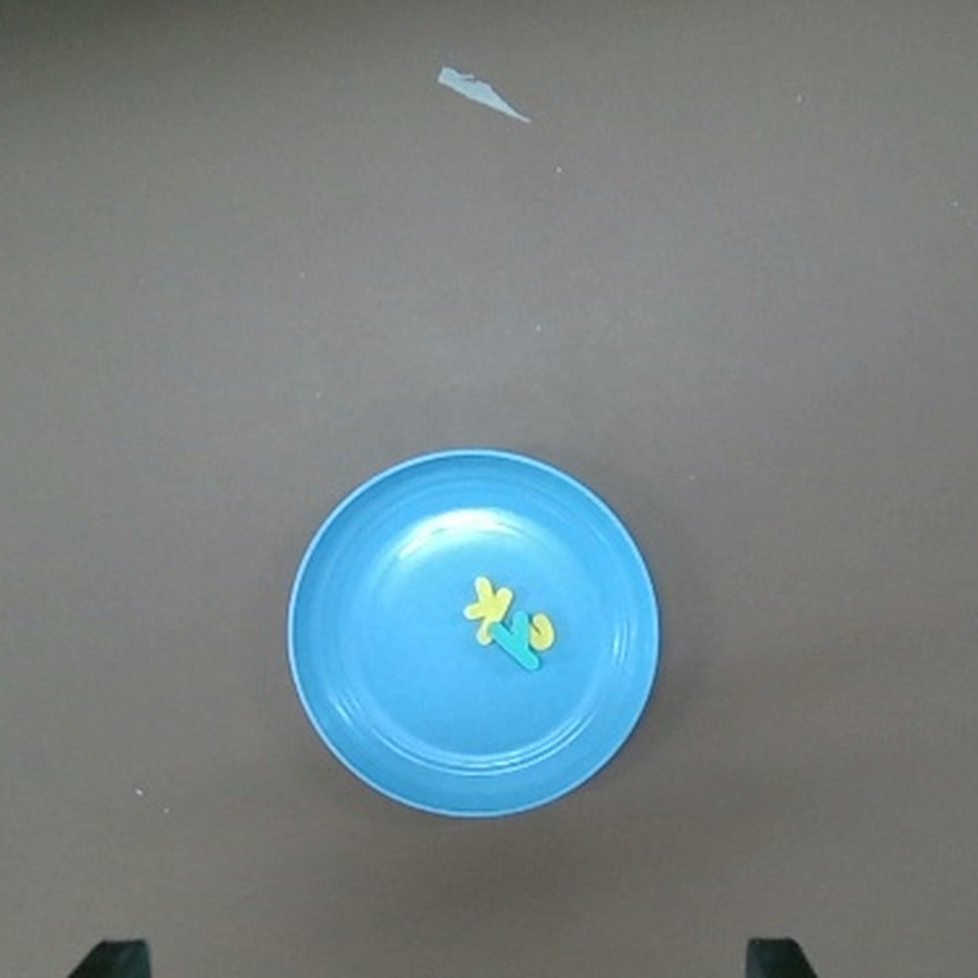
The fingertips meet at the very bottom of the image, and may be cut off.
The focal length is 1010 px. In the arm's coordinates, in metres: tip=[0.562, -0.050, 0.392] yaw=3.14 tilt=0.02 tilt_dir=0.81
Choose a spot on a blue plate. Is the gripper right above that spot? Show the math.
Blue plate: at (474, 607)
Where the gripper would land: (508, 619)
Error right in the picture ≈ -0.019 m
Error up in the picture ≈ 0.007 m
Picture right, in the arm's axes = (cos(yaw), sin(yaw)) = (cos(3.14), sin(3.14)) = (-1.000, 0.002)
Picture up, in the arm's axes = (-sin(yaw), cos(yaw)) = (-0.002, -1.000)
Move = error right · picture right + error up · picture up = -0.019 · (-1.000, 0.002) + 0.007 · (-0.002, -1.000) = (0.019, -0.007) m
Goal = tip + move = (0.562, -0.050) + (0.019, -0.007) = (0.581, -0.057) m
Length of the move = √(0.019² + (-0.007)²) = 0.02025 m
Lined up (within 0.02 m)? 0.02025 ≥ 0.02, so no
